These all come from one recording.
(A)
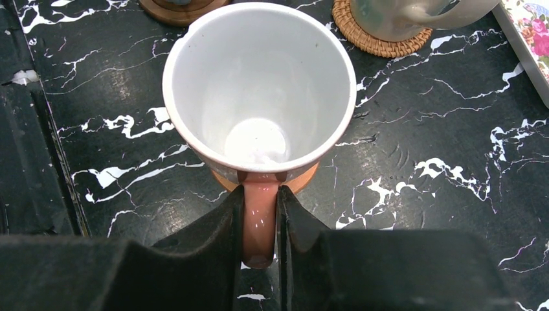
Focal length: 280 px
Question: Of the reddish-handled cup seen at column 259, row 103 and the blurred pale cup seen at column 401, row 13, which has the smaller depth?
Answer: Of the reddish-handled cup seen at column 259, row 103 and the blurred pale cup seen at column 401, row 13, the lower depth value goes to the reddish-handled cup.

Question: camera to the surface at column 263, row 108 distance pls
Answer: The surface at column 263, row 108 lies at roughly 16.9 centimetres from the camera.

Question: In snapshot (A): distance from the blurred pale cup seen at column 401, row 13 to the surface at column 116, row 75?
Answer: The distance from the blurred pale cup seen at column 401, row 13 to the surface at column 116, row 75 is 23.2 centimetres.

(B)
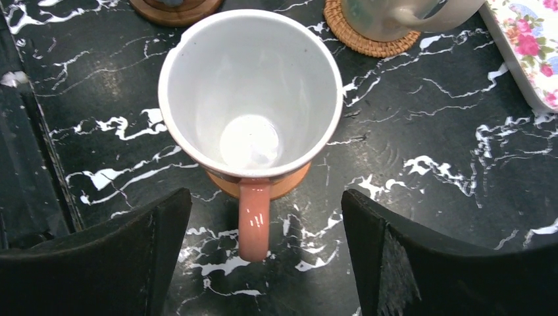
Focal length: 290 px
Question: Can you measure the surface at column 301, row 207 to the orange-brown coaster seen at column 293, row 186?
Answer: A string stretched from the surface at column 301, row 207 to the orange-brown coaster seen at column 293, row 186 would measure 1.8 centimetres.

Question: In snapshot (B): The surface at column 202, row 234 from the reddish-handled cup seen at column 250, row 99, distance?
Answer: The reddish-handled cup seen at column 250, row 99 lies at a distance from the surface at column 202, row 234 of about 10.7 centimetres.

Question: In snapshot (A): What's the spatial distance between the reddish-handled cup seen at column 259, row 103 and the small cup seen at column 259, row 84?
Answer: The Euclidean distance from the reddish-handled cup seen at column 259, row 103 to the small cup seen at column 259, row 84 measures 1.3 centimetres.

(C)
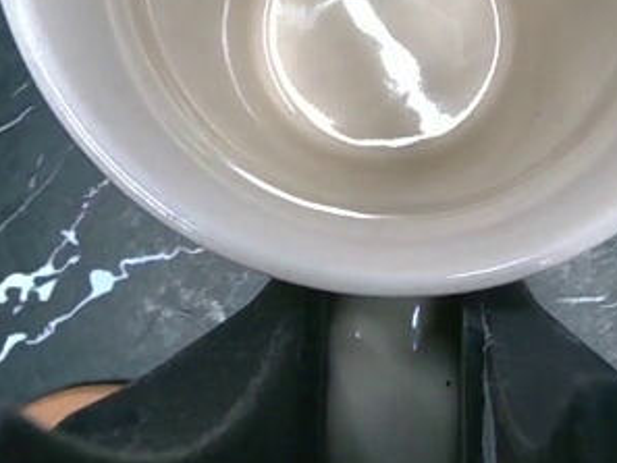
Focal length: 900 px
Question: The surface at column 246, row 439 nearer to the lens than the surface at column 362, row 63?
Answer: Yes.

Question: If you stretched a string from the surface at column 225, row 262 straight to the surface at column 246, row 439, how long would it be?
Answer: In the real scene, the surface at column 225, row 262 and the surface at column 246, row 439 are separated by 18.0 centimetres, point to point.

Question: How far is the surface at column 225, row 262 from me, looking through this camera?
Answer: The photo places the surface at column 225, row 262 at a depth of 25.6 centimetres.

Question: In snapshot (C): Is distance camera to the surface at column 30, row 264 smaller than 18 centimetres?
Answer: No.

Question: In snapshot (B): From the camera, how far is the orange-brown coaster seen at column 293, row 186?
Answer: The distance from the camera to the orange-brown coaster seen at column 293, row 186 is 22.3 centimetres.

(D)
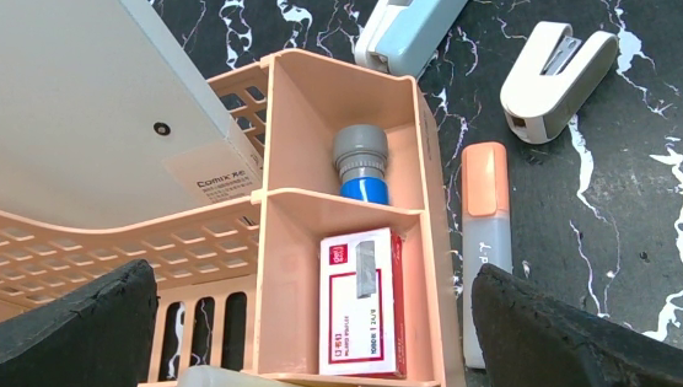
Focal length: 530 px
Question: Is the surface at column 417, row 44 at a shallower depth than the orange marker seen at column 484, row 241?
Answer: No.

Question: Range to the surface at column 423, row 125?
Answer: The camera is separated from the surface at column 423, row 125 by 28.3 centimetres.

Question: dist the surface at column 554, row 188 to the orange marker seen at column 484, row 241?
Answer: Straight-line distance, the surface at column 554, row 188 to the orange marker seen at column 484, row 241: 4.7 centimetres.

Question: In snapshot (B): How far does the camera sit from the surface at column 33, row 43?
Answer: Along the camera's viewing axis, the surface at column 33, row 43 is 23.3 centimetres out.

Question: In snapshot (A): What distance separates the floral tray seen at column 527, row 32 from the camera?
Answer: The estimated depth of the floral tray seen at column 527, row 32 from the camera is 27.2 centimetres.

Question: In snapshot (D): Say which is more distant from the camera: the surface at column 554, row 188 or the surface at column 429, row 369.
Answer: Of the surface at column 554, row 188 and the surface at column 429, row 369, the one with the larger depth is the surface at column 554, row 188.

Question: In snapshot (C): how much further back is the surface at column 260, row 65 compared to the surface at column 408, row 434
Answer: The surface at column 260, row 65 is farther from the camera than the surface at column 408, row 434 by 3.2 centimetres.

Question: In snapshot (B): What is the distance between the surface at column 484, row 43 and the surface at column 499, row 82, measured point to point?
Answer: Straight-line distance, the surface at column 484, row 43 to the surface at column 499, row 82: 4.4 centimetres.

